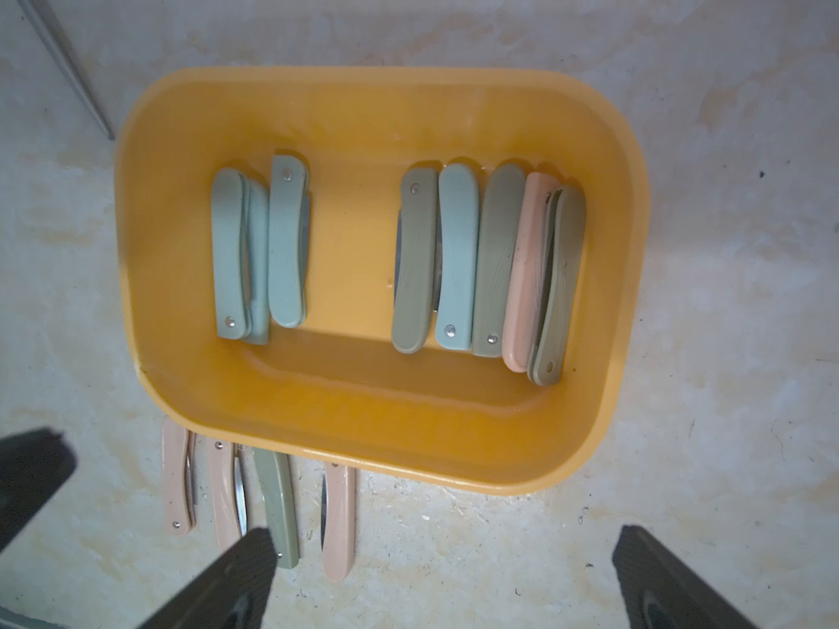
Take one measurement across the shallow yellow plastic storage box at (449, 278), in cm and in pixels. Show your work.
Real span ≈ 24.2 cm
Edges: (119, 263), (637, 288)
Span in pixels = √((637 - 119)² + (288 - 263)²) = 519 px
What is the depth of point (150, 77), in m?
0.235
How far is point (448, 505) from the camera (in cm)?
23.9
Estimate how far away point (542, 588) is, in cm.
23.6
